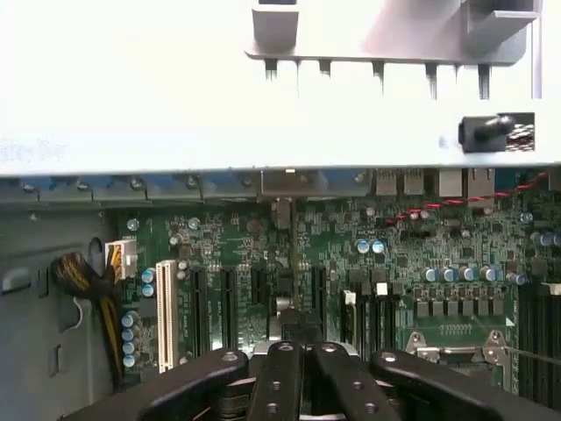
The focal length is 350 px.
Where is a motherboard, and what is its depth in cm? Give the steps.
Location: (419, 274)
Edge pixels: (124, 281), (550, 281)
Apparent size = 550 - 124 = 426 px
True size ≈ 29.4 cm
Depth = focal length × true size / apparent size = 350 × 29.4 / 426 = 24.2 cm
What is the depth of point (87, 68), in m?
0.253
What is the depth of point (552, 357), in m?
0.238
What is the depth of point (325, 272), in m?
0.228
